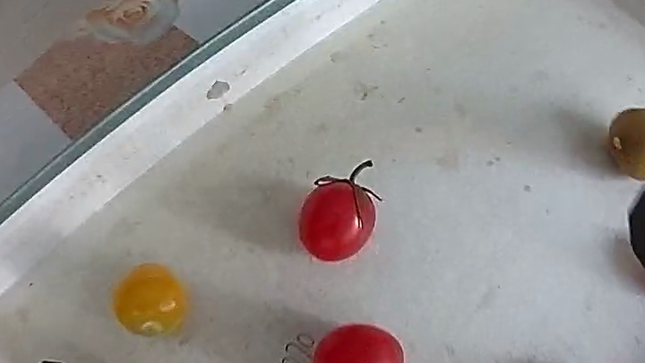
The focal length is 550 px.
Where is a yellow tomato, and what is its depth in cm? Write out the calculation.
Position in the image: (152, 301)
Edges: (125, 276), (177, 328)
Size in the image = √((177 − 125)² + (328 − 276)²) = 74 px
Real size ≈ 2.1 cm
Depth = focal length × real size / size in the image = 550 × 2.1 / 74 = 15.6 cm
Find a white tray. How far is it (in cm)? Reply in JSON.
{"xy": [471, 50], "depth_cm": 20.0}
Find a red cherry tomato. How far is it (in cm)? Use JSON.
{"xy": [356, 362], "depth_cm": 13.9}
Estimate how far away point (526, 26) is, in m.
0.20
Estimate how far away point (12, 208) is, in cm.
15.3
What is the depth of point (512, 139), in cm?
18.3
